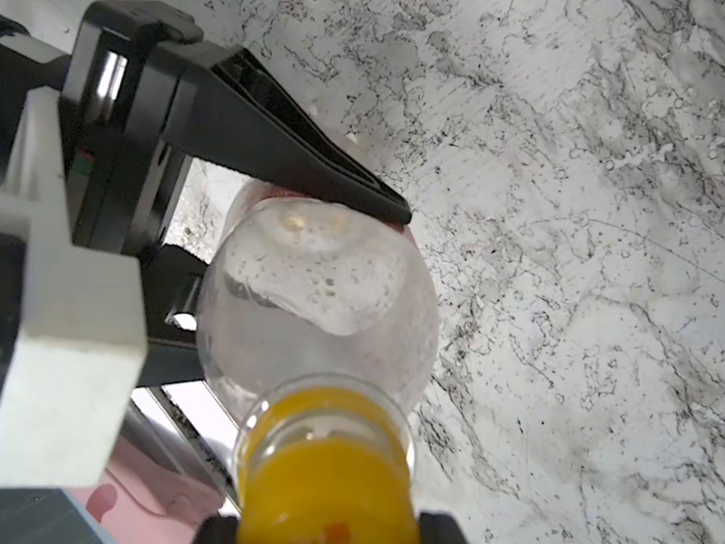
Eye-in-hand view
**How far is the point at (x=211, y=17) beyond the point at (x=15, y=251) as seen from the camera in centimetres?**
20.3cm

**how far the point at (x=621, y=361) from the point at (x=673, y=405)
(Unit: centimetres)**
4.0cm

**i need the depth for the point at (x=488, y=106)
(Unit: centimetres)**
32.6cm

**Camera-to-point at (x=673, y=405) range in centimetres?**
37.0cm

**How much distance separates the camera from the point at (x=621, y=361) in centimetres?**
36.3cm

